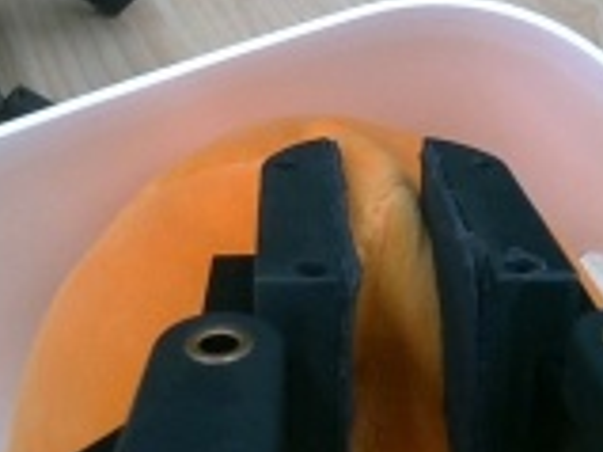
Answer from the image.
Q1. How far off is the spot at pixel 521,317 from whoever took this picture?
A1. 0.077 m

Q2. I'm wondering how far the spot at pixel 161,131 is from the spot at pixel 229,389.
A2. 0.092 m

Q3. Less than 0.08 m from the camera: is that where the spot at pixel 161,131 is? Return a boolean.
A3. False

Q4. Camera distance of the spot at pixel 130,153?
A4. 0.150 m

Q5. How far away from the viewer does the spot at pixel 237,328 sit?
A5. 0.072 m

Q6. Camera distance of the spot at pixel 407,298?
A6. 0.091 m

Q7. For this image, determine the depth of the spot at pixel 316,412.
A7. 0.079 m

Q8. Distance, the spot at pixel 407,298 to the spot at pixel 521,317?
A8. 0.016 m

